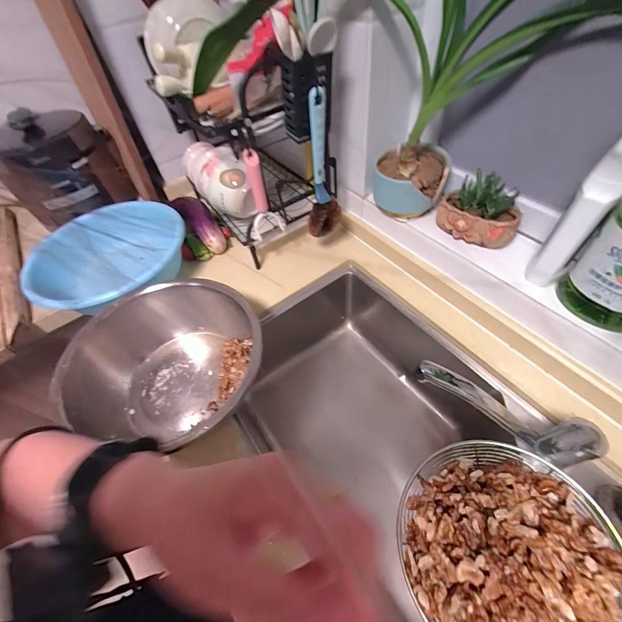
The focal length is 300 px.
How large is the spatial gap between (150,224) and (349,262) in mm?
526

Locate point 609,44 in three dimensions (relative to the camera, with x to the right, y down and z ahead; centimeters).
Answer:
(40.2, -35.8, 40.8)

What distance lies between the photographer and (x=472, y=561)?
0.728 feet

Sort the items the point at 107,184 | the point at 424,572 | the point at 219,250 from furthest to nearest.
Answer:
the point at 107,184
the point at 219,250
the point at 424,572

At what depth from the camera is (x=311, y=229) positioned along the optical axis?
0.682 meters

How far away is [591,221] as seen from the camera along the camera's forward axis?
1.391 feet

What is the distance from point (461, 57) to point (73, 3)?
74.1 cm

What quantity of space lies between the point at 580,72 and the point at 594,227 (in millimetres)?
235

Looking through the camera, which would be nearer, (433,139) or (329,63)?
(329,63)

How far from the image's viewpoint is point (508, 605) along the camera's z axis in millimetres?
200

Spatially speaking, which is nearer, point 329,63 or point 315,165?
point 329,63

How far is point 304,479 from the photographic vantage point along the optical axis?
734 mm

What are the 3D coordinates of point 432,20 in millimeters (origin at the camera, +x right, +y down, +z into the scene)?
(240, -572, 598)

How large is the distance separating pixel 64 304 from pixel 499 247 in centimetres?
83.7

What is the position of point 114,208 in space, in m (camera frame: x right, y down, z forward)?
(-0.511, -0.266, 0.791)

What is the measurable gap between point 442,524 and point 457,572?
0.096 feet

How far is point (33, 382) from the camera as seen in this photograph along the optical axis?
0.825m

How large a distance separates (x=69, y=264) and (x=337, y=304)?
715 mm

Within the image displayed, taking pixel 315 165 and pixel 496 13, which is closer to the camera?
pixel 496 13

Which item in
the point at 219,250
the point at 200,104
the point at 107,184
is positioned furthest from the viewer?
the point at 107,184

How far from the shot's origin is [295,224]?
2.535ft

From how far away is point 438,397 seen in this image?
2.418ft

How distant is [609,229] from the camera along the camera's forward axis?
1.308 ft
